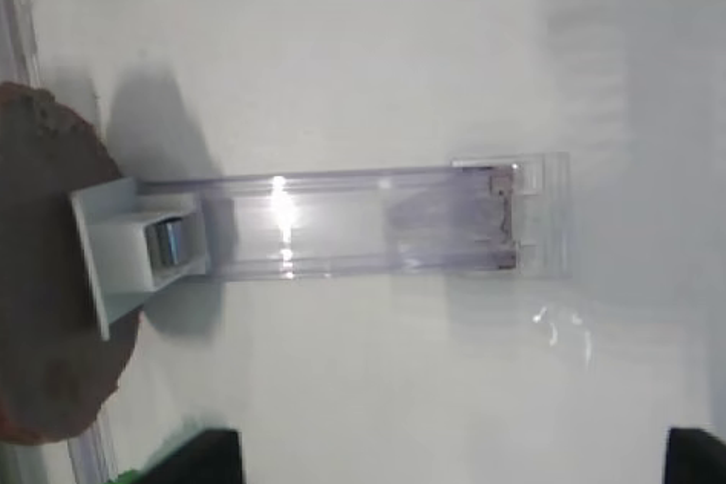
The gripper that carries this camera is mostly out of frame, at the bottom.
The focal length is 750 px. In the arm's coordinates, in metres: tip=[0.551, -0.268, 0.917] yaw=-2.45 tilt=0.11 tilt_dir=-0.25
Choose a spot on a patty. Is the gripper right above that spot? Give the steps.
Patty: pixel (23, 271)
Spot straight below the gripper: (475, 285)
Gap right in the image ~ -0.104 m
Gap up in the image ~ 0.020 m
Image right, in the arm's axes = (cos(yaw), sin(yaw)) = (cos(-2.45), sin(-2.45)) = (-0.770, -0.638)
Image up, in the arm's axes = (-sin(yaw), cos(yaw)) = (0.638, -0.770)
Move = gap right * image right + gap up * image up = -0.104 * (-0.770, -0.638) + 0.020 * (0.638, -0.770) = (0.093, 0.051) m
New position = tip + move = (0.551, -0.268) + (0.093, 0.051) = (0.644, -0.217) m
Distance to move = sqrt(0.093**2 + 0.051**2) = 0.106 m
Lined up (within 0.02 m)? 0.106 >= 0.02, so no
